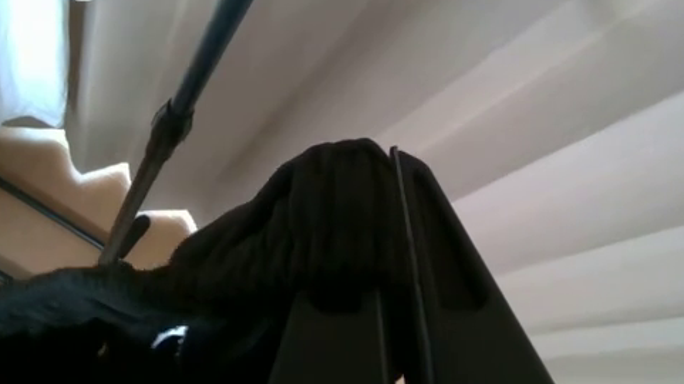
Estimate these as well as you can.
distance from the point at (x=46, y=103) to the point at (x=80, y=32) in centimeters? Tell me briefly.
~19.4 cm
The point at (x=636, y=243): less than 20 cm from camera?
No
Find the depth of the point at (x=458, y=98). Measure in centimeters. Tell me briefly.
Roughly 54.6 cm.
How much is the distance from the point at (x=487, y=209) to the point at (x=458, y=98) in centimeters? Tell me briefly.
Somewhere around 20.6 cm.
